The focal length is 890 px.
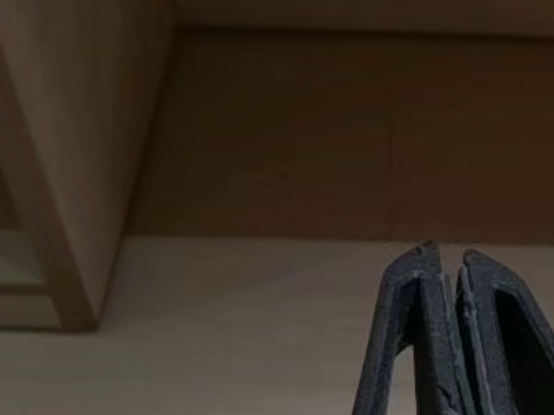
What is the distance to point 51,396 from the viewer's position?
900mm

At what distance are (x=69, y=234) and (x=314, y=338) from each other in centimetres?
26.4

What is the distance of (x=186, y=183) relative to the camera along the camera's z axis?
1.087m

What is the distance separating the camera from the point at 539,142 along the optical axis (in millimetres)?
1101

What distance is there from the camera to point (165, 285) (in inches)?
38.88

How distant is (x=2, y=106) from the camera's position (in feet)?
2.424

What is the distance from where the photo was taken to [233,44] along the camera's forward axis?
126.2 centimetres

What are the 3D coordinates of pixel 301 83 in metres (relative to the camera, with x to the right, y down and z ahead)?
(0.036, -0.160, 1.198)

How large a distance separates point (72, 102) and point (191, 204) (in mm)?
248

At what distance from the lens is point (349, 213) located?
1041mm

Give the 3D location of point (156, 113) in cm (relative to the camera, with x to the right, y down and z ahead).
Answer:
(-14.7, -11.5, 117.0)

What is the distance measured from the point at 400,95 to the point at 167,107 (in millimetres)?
300

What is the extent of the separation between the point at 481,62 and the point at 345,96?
0.197m

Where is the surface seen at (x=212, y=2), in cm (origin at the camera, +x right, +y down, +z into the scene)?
(-8.2, -27.3, 126.3)

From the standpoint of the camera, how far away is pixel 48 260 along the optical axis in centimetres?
86.9

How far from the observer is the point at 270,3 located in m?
1.256
